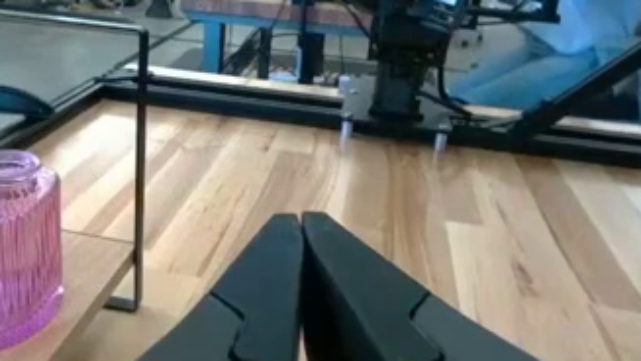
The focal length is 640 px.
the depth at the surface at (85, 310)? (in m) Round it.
0.32 m
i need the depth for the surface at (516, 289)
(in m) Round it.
0.48 m
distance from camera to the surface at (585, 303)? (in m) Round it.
0.47 m
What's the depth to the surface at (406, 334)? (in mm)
67 mm
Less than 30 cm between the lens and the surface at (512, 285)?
no
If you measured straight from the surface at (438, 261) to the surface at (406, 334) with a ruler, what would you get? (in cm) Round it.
45 cm
